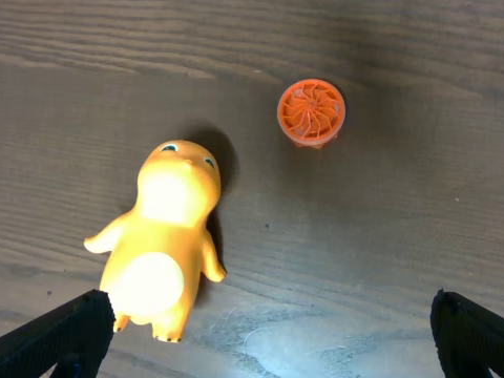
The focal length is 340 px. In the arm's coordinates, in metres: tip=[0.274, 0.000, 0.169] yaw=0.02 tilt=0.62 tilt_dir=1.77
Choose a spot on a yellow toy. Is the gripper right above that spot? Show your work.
Yellow toy: pixel (156, 237)
Going straight down, the gripper lands at: (295, 267)
Error right in the image: about -0.091 m
Error up in the image: about 0.021 m
Image right, in the arm's axes = (cos(yaw), sin(yaw)) = (cos(0.02), sin(0.02)) = (1.000, 0.020)
Image up, in the arm's axes = (-sin(yaw), cos(yaw)) = (-0.020, 1.000)
Move = error right * image right + error up * image up = -0.091 * (1.000, 0.020) + 0.021 * (-0.020, 1.000) = (-0.091, 0.019) m
New position = tip + move = (0.274, 0.000) + (-0.091, 0.019) = (0.183, 0.019) m
Distance to move = sqrt((-0.091)^2 + 0.019^2) = 0.093 m
Lined up (within 0.02 m)? 0.093 >= 0.02, so no
